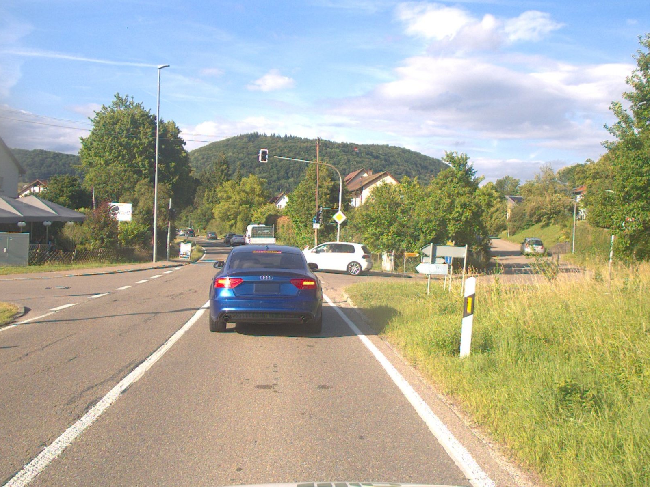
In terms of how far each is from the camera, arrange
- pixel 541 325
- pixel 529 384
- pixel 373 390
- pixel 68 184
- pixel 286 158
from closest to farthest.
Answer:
1. pixel 529 384
2. pixel 373 390
3. pixel 541 325
4. pixel 286 158
5. pixel 68 184

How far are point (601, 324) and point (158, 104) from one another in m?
30.3

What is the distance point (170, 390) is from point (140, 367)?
47.2 inches

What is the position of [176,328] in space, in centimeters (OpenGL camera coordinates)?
(-252, -137, -1111)

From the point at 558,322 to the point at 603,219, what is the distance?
953 centimetres

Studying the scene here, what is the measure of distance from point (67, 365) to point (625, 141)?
16.2m

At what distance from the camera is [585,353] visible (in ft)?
26.3

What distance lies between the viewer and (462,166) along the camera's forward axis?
1451 inches

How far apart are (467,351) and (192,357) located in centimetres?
349

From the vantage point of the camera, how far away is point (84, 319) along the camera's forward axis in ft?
41.6

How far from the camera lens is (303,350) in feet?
29.6

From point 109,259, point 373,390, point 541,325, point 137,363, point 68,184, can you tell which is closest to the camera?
point 373,390

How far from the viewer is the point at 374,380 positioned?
7.18m

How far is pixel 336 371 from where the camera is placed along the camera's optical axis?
303 inches

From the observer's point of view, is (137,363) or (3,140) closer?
(137,363)

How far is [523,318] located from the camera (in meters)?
10.3

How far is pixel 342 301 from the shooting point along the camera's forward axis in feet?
54.6

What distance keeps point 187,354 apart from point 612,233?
51.6 feet

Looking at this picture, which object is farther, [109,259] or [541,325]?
[109,259]

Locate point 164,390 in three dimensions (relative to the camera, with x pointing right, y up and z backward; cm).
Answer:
(-160, -140, -655)

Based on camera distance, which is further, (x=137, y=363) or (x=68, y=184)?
(x=68, y=184)

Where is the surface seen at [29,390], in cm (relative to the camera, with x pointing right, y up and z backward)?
(-296, -140, -653)

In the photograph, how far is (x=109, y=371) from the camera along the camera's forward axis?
24.2 ft
